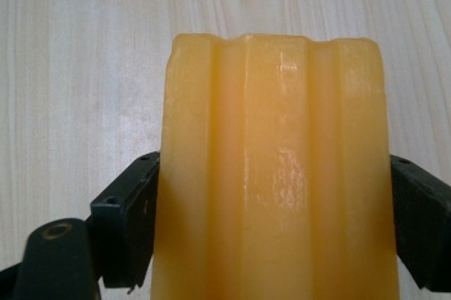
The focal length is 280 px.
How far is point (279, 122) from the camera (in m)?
0.071
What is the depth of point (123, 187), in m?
0.070
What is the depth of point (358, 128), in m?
0.072
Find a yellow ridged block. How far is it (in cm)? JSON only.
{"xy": [274, 232], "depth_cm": 7.0}
